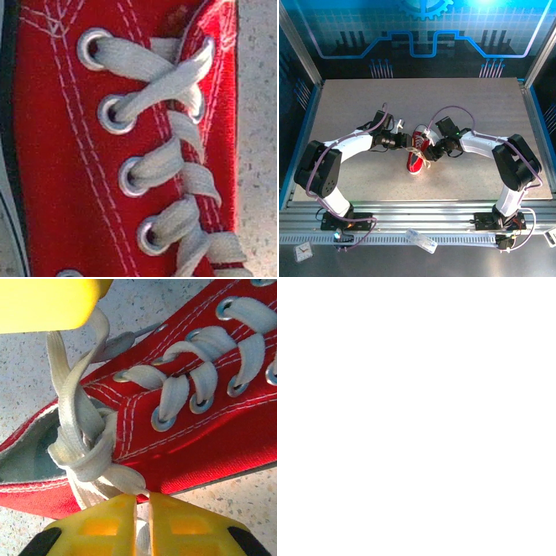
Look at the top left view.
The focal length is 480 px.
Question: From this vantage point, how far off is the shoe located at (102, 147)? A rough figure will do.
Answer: It's about 5 inches away.

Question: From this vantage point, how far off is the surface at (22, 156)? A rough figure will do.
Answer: It's about 5 inches away.

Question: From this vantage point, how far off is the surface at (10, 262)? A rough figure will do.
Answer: It's about 6 inches away.

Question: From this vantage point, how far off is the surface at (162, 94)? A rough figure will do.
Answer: It's about 5 inches away.

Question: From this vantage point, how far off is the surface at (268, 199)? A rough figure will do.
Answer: It's about 9 inches away.

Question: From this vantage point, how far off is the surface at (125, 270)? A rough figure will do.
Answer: It's about 4 inches away.

